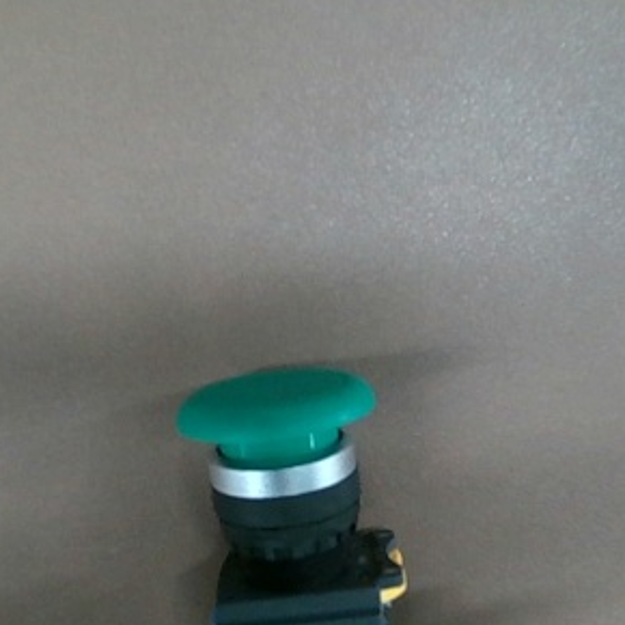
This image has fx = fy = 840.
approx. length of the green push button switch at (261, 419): 37 mm
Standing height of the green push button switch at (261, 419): 25 mm
